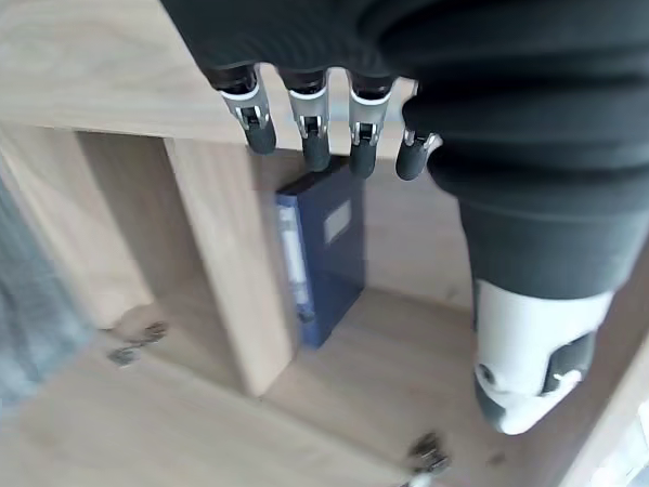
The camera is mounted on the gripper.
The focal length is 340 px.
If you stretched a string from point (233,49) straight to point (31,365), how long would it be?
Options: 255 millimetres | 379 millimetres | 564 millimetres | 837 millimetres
837 millimetres
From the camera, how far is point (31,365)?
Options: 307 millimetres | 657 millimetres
657 millimetres
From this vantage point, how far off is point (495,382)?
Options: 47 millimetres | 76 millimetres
76 millimetres
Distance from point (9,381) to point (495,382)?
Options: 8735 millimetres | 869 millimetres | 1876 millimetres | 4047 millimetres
869 millimetres
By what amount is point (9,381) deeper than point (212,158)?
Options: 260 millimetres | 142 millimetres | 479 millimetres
260 millimetres
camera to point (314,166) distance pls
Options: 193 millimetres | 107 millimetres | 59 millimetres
193 millimetres
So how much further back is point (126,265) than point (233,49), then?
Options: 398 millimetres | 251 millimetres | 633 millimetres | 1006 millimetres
633 millimetres
